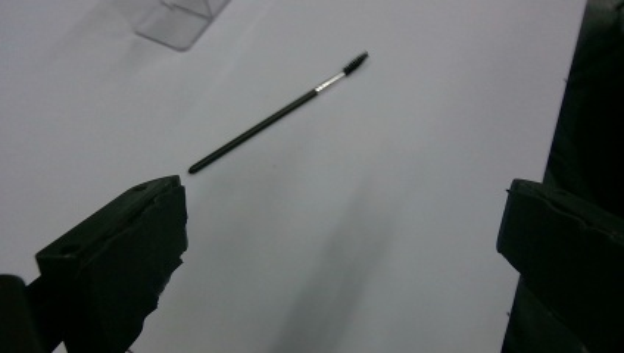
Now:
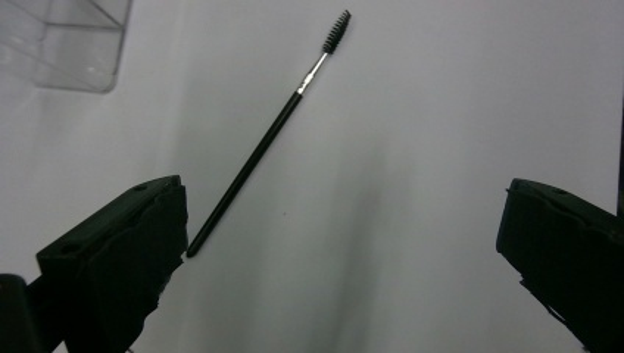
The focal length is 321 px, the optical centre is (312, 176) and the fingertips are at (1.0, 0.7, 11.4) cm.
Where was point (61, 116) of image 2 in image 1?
[140, 56]
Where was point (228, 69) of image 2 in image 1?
[272, 62]
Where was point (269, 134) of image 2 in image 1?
[283, 110]
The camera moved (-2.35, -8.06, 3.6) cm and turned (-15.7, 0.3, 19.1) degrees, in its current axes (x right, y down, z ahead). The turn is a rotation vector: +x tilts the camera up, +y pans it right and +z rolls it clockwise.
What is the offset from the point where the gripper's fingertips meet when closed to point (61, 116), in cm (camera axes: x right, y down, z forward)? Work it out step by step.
Match in image 1: (140, 56)
Lens distortion: small
With the camera's turn undone = (140, 56) rotated by (15.7, -0.3, -19.1) degrees = (66, 20)
Disparity in y = 20 − 116 = -96 px
Pixels from centre = 20 − 176 = -156 px
Depth = (focal length × move down − pixels from centre × move ahead) ÷ disparity = (321 × (-8.06) − (-156) × 3.6) ÷ (-96) = (-2587.26 − (-561.6)) ÷ (-96) = -2025.66 ÷ (-96) = 21.1 cm
Right of the camera ≈ -16.7 cm
Down from the camera ≈ -4.0 cm
Offset = (right, down, depth) − fingertips = (-16.7, -4.0, 21.1) − (1.0, 0.7, 11.4) = (-17.7, -4.7, 9.7) cm
Is that point where the fingertips would close? no
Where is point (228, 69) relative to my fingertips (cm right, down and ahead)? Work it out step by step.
Match in image 1: (272, 62)
Lens distortion: small
With the camera's turn undone = (272, 62) rotated by (15.7, -0.3, -19.1) degrees = (208, -25)
Disparity in y = -25 − 69 = -94 px
Pixels from centre = -25 − 176 = -201 px
Depth = (focal length × move down − pixels from centre × move ahead) ÷ disparity = (321 × (-8.06) − (-201) × 3.6) ÷ (-94) = (-2587.26 − (-723.6)) ÷ (-94) = -1863.66 ÷ (-94) = 19.8 cm
Right of the camera = (x − centre x) × depth ÷ focal length = (228 − 312) × 19.8 ÷ 321 = -5.2 cm
Down from the camera = (y − centre y) × depth ÷ focal length = (69 − 176) × 19.8 ÷ 321 = -6.6 cm
Offset = (right, down, depth) − fingertips = (-5.2, -6.6, 19.8) − (1.0, 0.7, 11.4) = (-6.2, -7.3, 8.4) cm
Is that point where the fingertips would close? no
